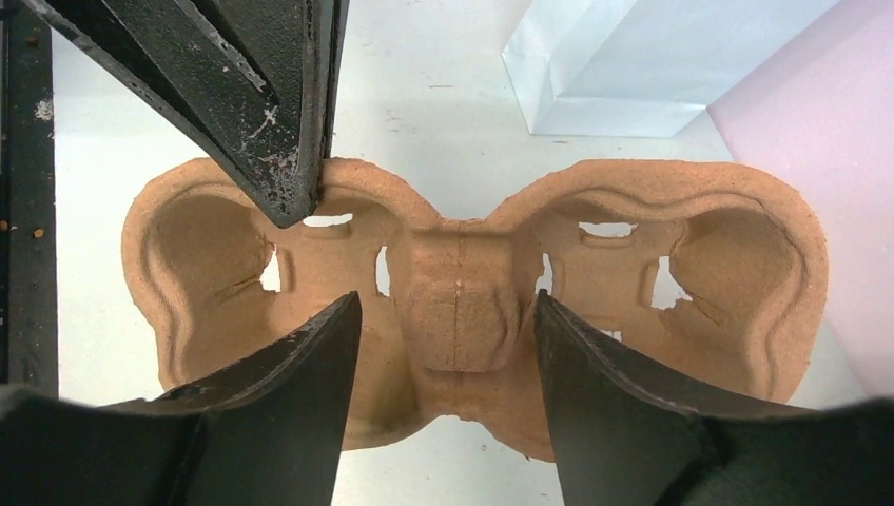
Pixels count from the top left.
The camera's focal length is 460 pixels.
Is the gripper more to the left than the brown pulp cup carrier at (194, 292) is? No
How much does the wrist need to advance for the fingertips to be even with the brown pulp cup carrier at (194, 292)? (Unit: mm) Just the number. 5
